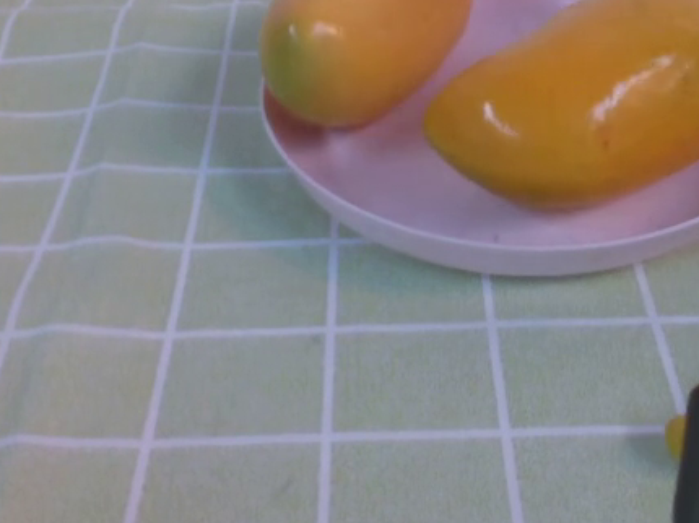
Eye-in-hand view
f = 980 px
**How far does the camera sit from pixel (312, 10) in centimetres? Roughly is fine.**
The z-distance from the camera to pixel (312, 10) is 31 cm.

**Pixel (56, 299) is how far from the camera in centimetres? Roughly is fine.**
Pixel (56, 299) appears at a camera distance of 31 cm.

**Quick one: depth of pixel (660, 390) in centimetres? Roughly is fine.**
By my estimate, pixel (660, 390) is 27 cm from the camera.

